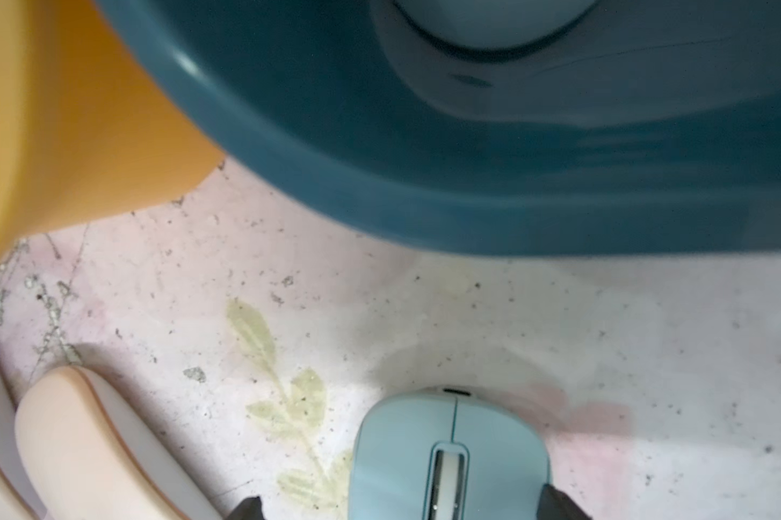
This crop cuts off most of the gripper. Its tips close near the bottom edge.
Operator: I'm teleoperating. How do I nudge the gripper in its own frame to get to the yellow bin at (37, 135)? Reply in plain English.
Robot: I'd say 0.047 m left, 0.086 m up and 0.013 m back.
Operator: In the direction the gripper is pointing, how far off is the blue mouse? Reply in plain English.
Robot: Around 0.008 m forward.
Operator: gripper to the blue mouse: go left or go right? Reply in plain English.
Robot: Right.
